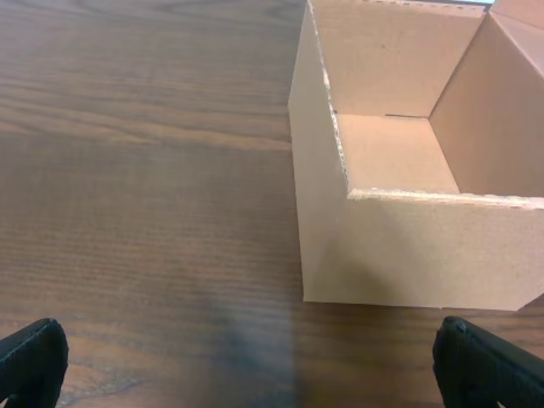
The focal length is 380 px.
Give the two-axis move, ignoring depth, that centers the gripper on the cardboard box at (456,99). In m, please. Answer in JSON. Positive means right and down.
=> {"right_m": 0.171, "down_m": -0.025}
Tell me the distance between the camera and the cardboard box at (456,99). In m, please. Answer in JSON.
=> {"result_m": 0.310}
